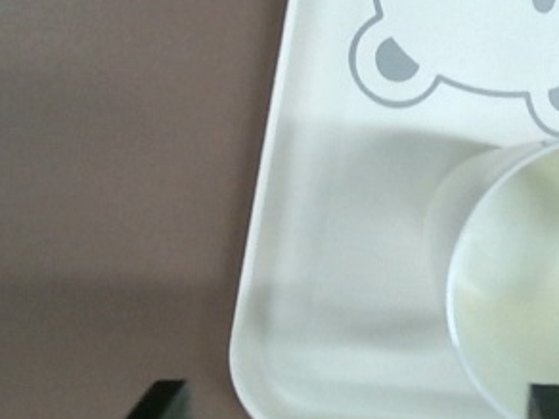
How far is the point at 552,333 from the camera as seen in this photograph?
0.813 ft

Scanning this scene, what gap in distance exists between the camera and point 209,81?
24.8 cm

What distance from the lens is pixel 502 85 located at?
0.800ft

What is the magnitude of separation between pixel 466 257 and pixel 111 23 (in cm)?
14.0

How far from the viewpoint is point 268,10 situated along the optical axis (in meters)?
0.244

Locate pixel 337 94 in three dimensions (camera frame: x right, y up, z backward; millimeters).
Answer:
(20, 38, -244)

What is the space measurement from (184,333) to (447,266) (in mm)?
105

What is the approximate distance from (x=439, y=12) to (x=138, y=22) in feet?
0.321

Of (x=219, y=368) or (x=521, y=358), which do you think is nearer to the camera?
(x=521, y=358)

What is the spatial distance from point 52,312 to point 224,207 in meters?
0.065

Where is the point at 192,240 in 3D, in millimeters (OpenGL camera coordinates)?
(-28, -10, -256)

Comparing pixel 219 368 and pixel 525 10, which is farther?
pixel 219 368

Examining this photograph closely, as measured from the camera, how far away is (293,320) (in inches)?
10.06

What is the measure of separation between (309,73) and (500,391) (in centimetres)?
11.6

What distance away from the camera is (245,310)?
9.87 inches

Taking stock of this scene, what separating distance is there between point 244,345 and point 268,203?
0.154 feet

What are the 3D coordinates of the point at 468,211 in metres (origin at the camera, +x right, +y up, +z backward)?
(0.049, -0.001, -0.190)

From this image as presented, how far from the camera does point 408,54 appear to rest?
24.2cm

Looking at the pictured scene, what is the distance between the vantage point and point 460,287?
25.4cm

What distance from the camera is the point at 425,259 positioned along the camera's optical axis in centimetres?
25.3
